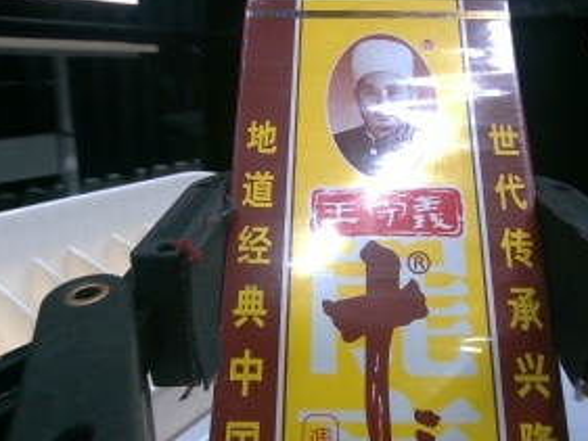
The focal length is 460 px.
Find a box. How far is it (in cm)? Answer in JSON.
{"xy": [383, 230], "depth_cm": 7.6}
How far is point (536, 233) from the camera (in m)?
0.075
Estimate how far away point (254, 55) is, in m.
0.090
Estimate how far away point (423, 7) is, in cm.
9.2
